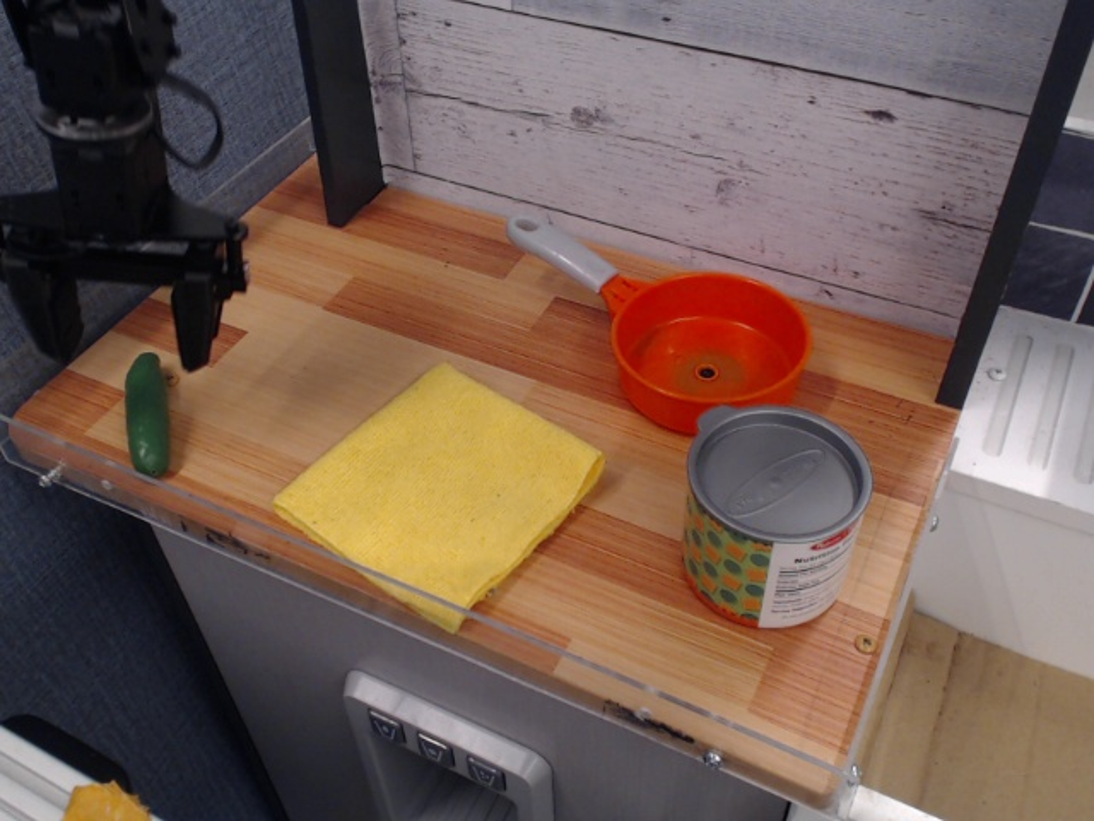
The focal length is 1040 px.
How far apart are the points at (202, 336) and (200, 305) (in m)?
0.016
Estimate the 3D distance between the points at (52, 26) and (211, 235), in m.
0.091
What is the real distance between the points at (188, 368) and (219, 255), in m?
0.052
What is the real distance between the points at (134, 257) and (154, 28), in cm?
9.4
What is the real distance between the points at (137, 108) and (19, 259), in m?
0.078
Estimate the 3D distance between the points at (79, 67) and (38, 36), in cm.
1.5
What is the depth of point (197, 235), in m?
0.403
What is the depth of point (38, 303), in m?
0.412
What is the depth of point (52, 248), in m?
0.413
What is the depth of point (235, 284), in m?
0.421
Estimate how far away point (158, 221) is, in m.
0.406
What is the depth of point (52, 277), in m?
0.410
